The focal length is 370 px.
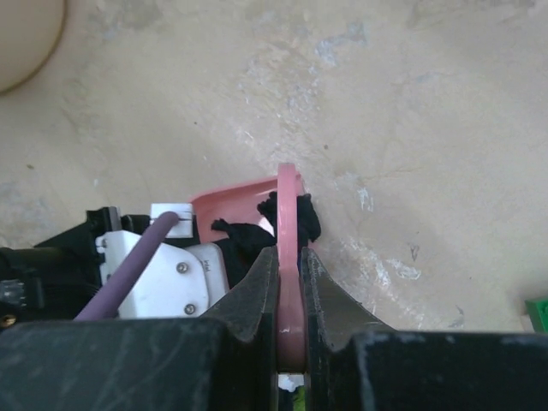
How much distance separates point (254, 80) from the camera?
0.394 m

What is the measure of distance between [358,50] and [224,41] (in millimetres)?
144

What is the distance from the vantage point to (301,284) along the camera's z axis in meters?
0.120

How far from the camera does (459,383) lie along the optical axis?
0.098ft

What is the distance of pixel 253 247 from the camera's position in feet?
1.019

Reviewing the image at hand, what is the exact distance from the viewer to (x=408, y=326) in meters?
0.328

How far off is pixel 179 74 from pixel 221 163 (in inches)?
4.48

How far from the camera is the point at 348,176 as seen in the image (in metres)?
0.360

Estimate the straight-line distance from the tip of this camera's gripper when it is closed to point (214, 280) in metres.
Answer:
0.056

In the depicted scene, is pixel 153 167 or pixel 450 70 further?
pixel 153 167

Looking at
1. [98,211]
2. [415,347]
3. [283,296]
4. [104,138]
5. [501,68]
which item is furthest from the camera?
[104,138]

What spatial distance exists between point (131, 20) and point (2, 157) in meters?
0.214

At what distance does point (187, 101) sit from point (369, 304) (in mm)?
279

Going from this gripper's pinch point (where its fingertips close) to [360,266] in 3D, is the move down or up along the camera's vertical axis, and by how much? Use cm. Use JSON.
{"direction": "down", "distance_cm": 2.9}

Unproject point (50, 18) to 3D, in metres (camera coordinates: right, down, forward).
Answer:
(-0.248, -0.208, 0.426)

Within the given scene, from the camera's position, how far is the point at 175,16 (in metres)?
0.424

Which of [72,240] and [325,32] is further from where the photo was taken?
[325,32]

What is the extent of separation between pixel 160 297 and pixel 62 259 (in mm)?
79

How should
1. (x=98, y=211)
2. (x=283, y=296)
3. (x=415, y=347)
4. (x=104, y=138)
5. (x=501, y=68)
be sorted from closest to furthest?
(x=415, y=347)
(x=283, y=296)
(x=98, y=211)
(x=501, y=68)
(x=104, y=138)

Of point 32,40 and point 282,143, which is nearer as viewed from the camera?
point 282,143

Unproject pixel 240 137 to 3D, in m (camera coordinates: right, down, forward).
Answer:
(-0.034, -0.070, 0.387)

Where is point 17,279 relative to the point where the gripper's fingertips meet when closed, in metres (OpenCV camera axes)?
(-0.135, 0.009, 0.044)

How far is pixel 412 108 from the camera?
1.177ft

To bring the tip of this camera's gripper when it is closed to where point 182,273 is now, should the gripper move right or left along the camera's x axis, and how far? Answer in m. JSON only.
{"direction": "left", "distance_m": 0.050}

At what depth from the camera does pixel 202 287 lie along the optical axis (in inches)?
7.22

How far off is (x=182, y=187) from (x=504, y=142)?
31.8 centimetres

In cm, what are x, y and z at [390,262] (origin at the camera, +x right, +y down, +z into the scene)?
(10.9, 5.3, 34.0)
